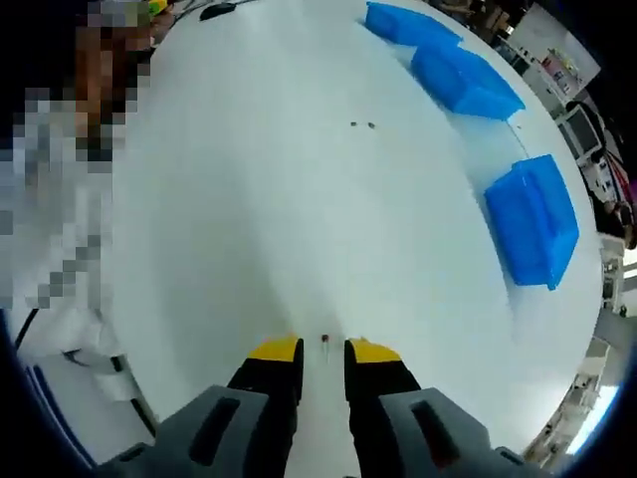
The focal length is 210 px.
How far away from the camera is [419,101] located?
189 mm

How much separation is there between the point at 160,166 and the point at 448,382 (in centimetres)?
33.3

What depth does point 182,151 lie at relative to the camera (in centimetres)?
15.4

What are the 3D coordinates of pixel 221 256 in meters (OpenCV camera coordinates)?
(-0.073, 0.011, 0.141)

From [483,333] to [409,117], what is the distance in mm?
228

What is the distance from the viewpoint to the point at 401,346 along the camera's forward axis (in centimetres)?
13.7

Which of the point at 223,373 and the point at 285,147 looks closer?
the point at 223,373

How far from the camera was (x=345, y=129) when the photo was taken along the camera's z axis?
169 millimetres

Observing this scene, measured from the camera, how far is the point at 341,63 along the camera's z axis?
19.3 cm

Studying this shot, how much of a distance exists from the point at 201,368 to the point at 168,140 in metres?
0.21

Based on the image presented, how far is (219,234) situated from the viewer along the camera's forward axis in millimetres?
143

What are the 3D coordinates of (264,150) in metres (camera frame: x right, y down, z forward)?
(-0.048, -0.074, 0.159)

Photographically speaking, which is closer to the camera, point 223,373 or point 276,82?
point 223,373

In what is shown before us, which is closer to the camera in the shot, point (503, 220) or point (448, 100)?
point (503, 220)

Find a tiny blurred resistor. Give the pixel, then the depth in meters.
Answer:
[324, 341], 0.135 meters

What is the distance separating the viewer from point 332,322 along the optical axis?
13.8 centimetres

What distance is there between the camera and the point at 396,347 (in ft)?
0.45

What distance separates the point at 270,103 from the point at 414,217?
17.1cm
